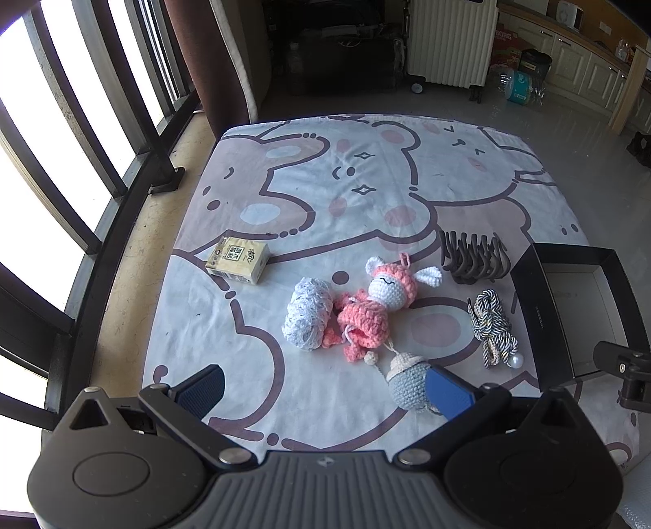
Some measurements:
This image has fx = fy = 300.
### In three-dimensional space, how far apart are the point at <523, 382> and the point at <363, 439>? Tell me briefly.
distance from the point at <523, 382> to the point at <363, 439> is roughly 20.9 cm

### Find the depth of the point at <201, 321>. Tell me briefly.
From the viewpoint of this photo, the point at <201, 321> is 37.6 cm away.

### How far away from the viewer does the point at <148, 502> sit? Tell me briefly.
In camera coordinates, the point at <148, 502> has a depth of 4.0 cm.

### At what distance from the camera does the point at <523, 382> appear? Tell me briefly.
The point at <523, 382> is at a depth of 30.6 cm.

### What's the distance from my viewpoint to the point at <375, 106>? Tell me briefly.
Measured from the camera, the point at <375, 106> is 95.1 cm away.

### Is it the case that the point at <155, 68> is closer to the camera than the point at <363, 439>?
no

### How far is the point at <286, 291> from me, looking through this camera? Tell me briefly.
Seen from the camera, the point at <286, 291> lies at a depth of 38.4 cm.

